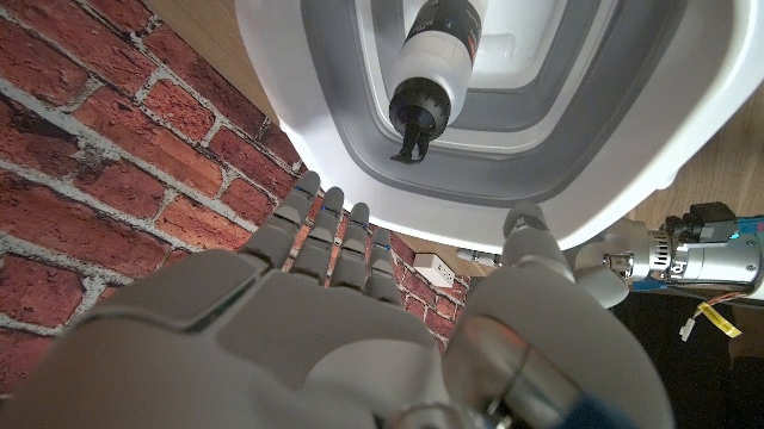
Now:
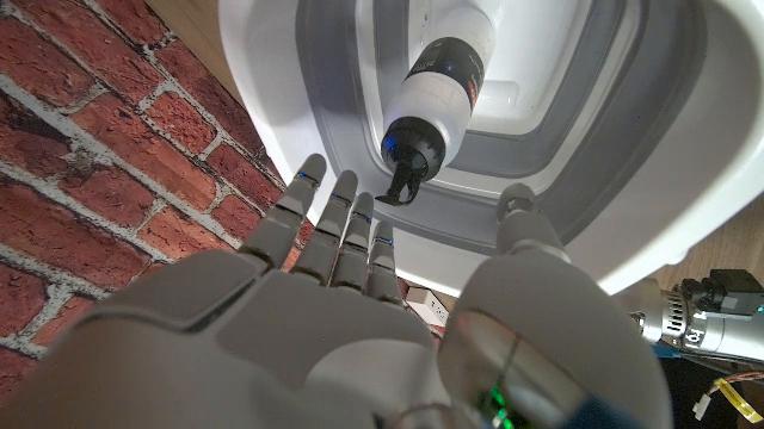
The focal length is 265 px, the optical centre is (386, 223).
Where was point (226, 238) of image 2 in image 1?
[238, 221]
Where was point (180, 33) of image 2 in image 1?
[165, 17]
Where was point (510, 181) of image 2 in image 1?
[511, 137]
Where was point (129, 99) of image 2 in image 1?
[125, 91]
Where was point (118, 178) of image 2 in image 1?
[128, 171]
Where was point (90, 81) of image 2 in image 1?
[84, 76]
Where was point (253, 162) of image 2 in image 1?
[254, 144]
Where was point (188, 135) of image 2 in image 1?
[187, 122]
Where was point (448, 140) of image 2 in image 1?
[452, 97]
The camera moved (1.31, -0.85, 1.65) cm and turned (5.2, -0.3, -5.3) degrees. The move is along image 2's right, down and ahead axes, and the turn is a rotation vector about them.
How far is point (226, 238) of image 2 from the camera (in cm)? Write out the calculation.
Same point in image 1: (238, 221)
Lens distortion: small
Without the rotation = (238, 221) rotated by (-5.2, 0.3, 5.3) degrees = (239, 231)
Parallax in x = 239 - 226 = 13 px
Pixels from centre = 239 - 386 = -147 px
Depth = (focal length * move right - pixels from centre * move ahead) / parallax = (265 * 1.31 - (-147) * 1.65) / 13 = (347.15 - (-242.55)) / 13 = 589.7 / 13 = 45.4 cm
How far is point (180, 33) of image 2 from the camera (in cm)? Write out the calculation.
Same point in image 1: (165, 17)
Lens distortion: small, but non-square pixels can throw off triangulation
Depth ~ 40.7 cm
